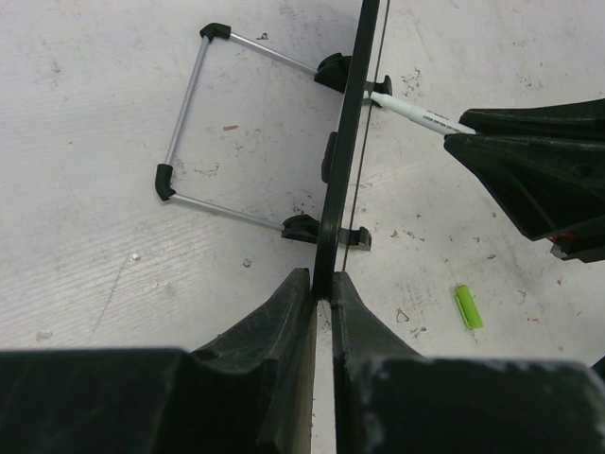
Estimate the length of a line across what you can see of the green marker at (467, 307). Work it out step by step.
True span ≈ 4.0 cm
Edges: (458, 287), (476, 328)
Span in the image = √((476 − 458)² + (328 − 287)²) = 45 px
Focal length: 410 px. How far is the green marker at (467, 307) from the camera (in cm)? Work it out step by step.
Depth = focal length × true span / span in the image = 410 × 4.0 / 45 = 36.4 cm
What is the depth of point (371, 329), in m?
0.090
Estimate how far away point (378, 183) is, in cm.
37.3
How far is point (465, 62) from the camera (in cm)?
44.4
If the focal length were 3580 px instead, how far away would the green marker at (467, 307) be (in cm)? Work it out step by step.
Depth = focal length × true span / span in the image = 3580 × 4.0 / 45 = 318.2 cm
